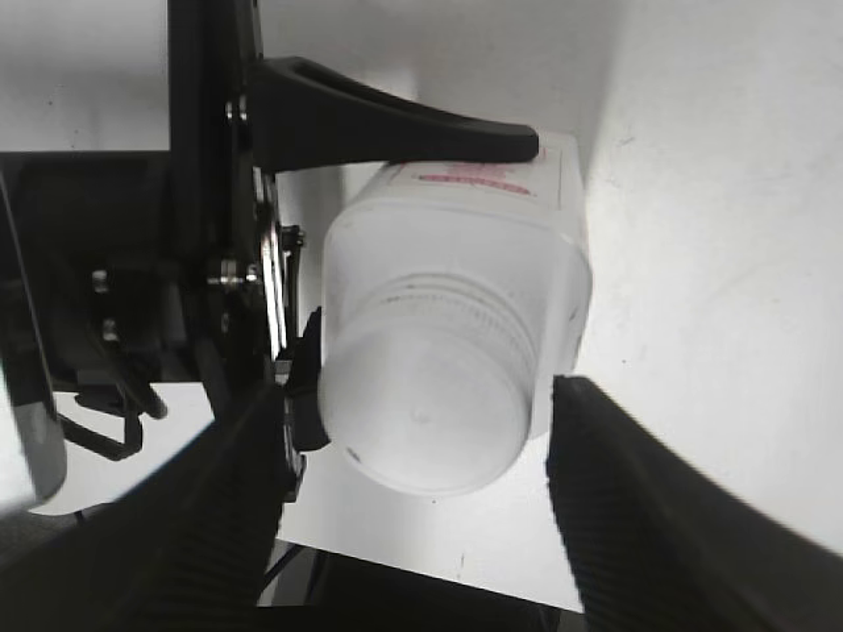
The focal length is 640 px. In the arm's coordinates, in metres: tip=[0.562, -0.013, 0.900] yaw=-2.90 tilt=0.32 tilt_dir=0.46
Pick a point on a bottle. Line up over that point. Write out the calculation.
Bottle: pixel (457, 273)
Spot straight below the gripper: (418, 427)
Offset right in the image ≈ 0.001 m
Offset up in the image ≈ 0.021 m
Image right, in the arm's axes = (cos(yaw), sin(yaw)) = (cos(-2.90), sin(-2.90)) = (-0.971, -0.239)
Image up, in the arm's axes = (-sin(yaw), cos(yaw)) = (0.239, -0.971)
Move = offset right × image right + offset up × image up = 0.001 × (-0.971, -0.239) + 0.021 × (0.239, -0.971) = (0.004, -0.021) m
Goal = tip + move = (0.562, -0.013) + (0.004, -0.021) = (0.566, -0.034) m
Distance to move = √(0.004² + (-0.021)²) = 0.021 m
Lined up to begin with (within 0.02 m)? 0.021 ≥ 0.02, so no
